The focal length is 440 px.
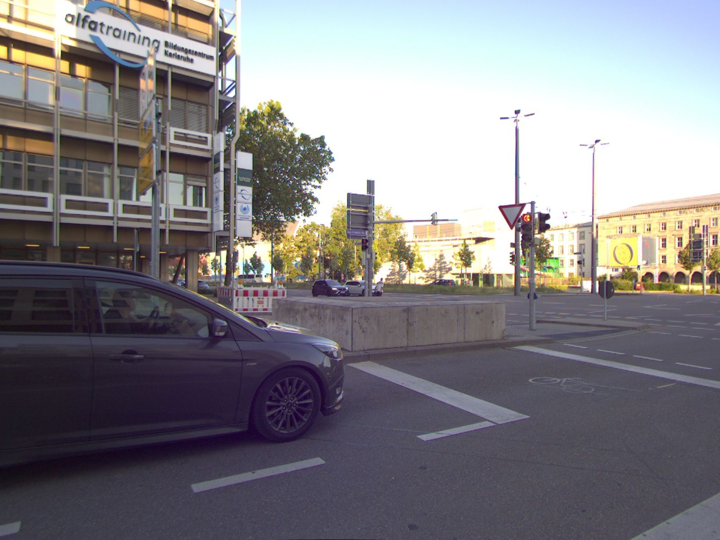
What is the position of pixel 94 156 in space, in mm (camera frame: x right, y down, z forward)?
(-13561, -5551, 21914)

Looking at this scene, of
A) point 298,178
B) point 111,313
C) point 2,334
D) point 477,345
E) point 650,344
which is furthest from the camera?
point 298,178

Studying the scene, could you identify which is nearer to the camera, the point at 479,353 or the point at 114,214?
the point at 479,353

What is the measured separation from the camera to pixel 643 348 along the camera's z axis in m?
9.05

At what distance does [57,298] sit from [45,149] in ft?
74.7

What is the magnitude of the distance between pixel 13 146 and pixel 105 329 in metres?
22.2

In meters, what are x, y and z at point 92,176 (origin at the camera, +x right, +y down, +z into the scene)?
(-16.40, -5.49, 26.32)

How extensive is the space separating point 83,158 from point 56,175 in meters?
3.12

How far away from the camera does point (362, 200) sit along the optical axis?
2818 cm

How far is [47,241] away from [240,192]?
1088 cm

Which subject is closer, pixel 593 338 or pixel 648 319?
pixel 593 338

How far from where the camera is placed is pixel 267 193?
34.1 m

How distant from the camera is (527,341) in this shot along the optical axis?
9.55 metres

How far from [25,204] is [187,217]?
728 centimetres

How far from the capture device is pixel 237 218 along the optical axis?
27.2 m

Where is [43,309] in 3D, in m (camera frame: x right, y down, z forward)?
(-2.20, 0.27, 2.96)

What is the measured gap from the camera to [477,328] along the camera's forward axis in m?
9.31

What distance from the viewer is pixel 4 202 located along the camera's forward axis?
61.8 feet

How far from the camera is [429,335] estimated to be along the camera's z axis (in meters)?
8.62

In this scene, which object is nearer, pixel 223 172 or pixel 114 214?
pixel 114 214

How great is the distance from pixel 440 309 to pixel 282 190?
85.9 feet

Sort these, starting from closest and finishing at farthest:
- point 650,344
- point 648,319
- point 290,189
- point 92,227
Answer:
point 650,344 < point 648,319 < point 92,227 < point 290,189

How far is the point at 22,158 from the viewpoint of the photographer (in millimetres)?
20116
